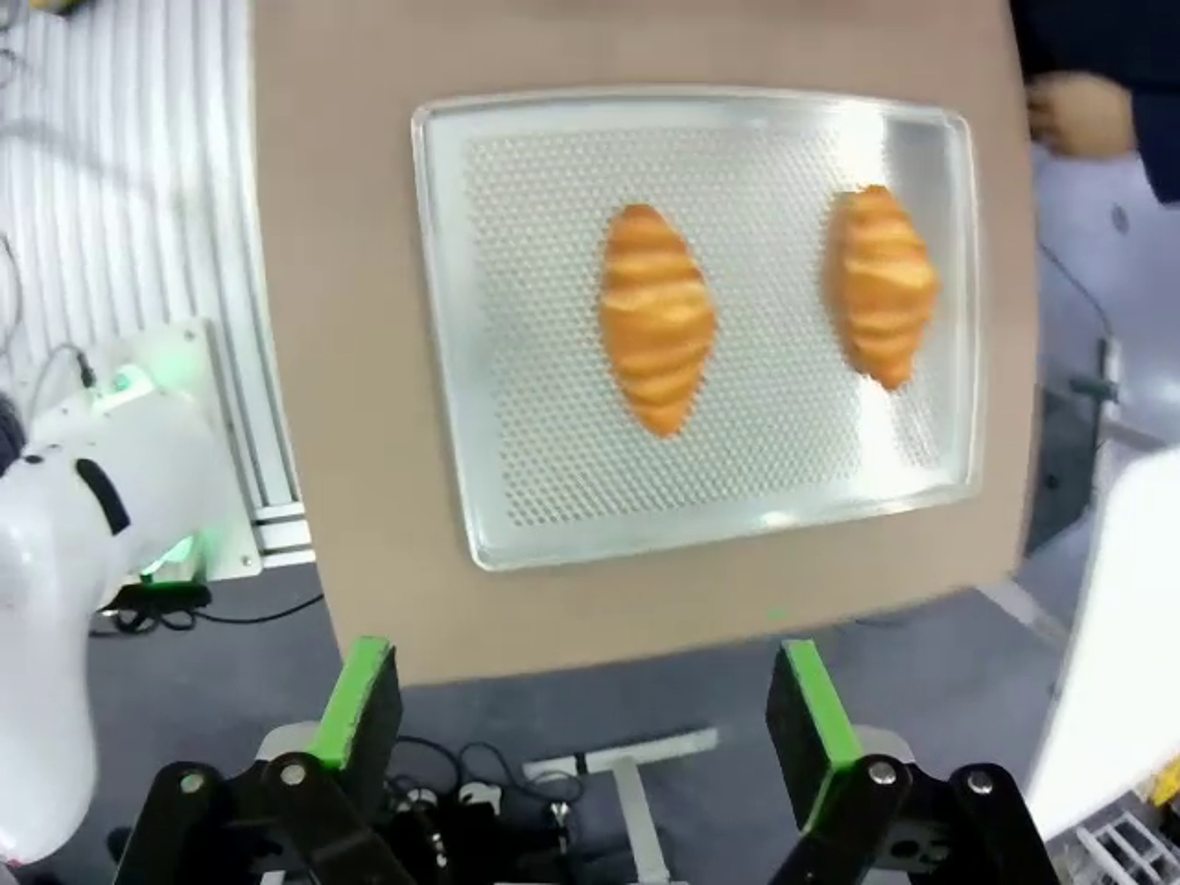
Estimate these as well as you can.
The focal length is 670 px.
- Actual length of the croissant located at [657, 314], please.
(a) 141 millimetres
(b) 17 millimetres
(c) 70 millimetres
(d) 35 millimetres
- a
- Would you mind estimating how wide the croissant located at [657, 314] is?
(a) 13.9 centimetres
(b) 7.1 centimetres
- b
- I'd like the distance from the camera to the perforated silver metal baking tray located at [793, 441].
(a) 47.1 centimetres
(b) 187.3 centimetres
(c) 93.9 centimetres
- a
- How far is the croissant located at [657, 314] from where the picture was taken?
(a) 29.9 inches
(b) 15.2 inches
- b
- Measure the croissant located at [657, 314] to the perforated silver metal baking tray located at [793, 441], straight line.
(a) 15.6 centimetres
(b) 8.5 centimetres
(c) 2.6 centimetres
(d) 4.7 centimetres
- a
